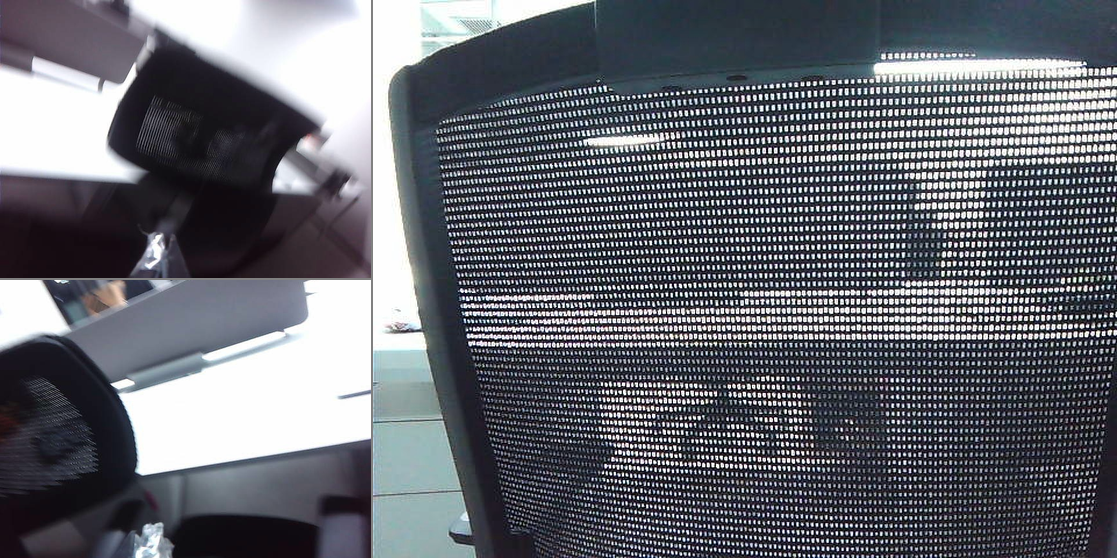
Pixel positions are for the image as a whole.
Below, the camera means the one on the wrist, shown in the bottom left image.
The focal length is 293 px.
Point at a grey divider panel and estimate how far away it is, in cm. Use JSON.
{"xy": [204, 325], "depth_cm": 123.4}
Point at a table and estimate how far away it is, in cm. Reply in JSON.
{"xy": [248, 408], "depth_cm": 86.5}
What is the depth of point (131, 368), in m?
1.420
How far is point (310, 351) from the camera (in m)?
1.030
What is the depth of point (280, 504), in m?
1.454
